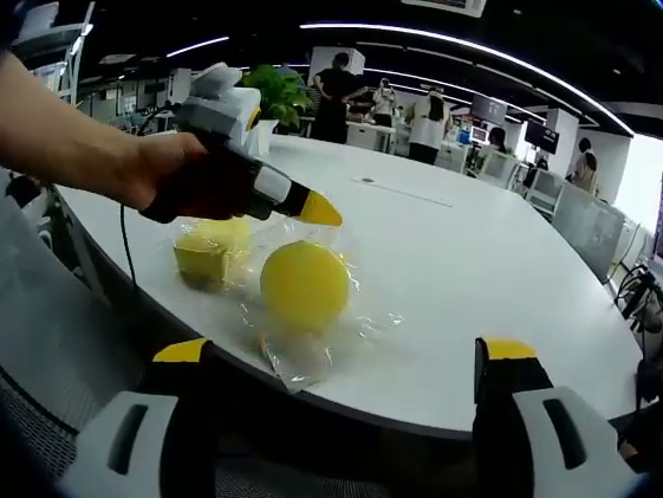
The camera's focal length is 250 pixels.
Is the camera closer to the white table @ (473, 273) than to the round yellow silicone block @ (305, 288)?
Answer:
no
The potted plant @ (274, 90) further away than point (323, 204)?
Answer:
yes
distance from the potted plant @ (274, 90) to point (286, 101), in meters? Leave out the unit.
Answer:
0.062
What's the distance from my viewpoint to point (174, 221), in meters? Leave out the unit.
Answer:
0.370
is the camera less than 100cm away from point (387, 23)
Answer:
no
